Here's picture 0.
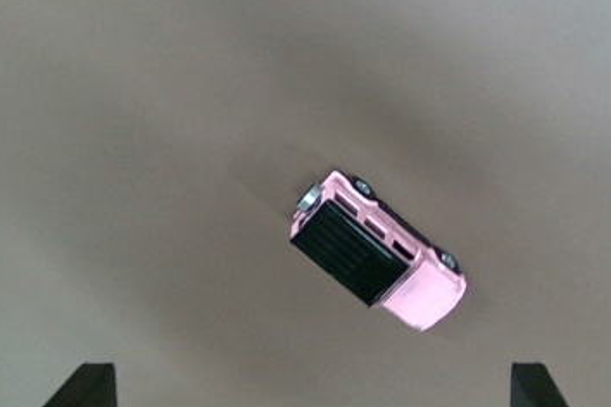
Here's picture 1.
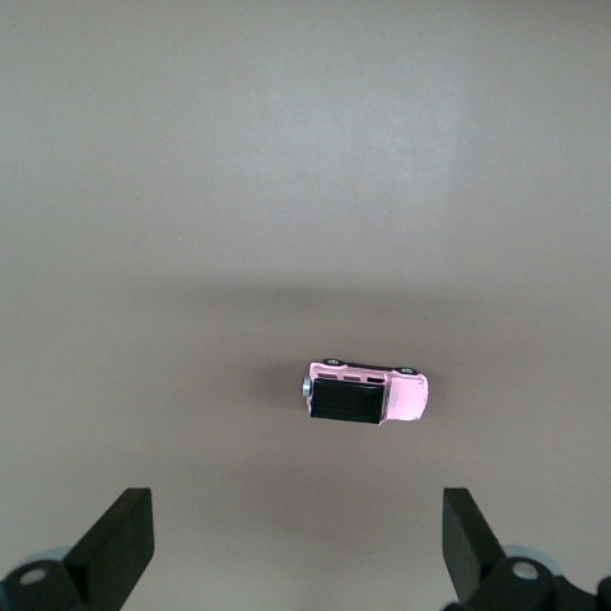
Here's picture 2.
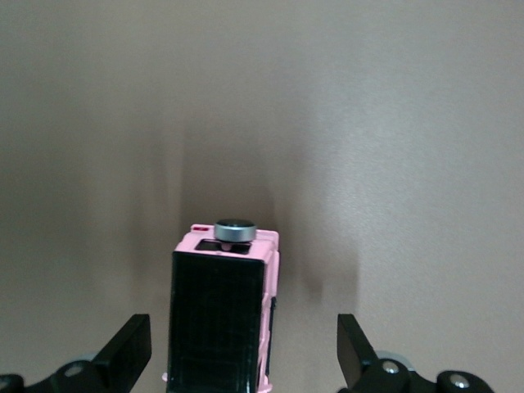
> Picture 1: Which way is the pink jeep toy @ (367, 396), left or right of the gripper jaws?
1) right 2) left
1) right
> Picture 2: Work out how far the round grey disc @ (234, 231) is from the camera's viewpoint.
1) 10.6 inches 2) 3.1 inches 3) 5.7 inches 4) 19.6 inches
3) 5.7 inches
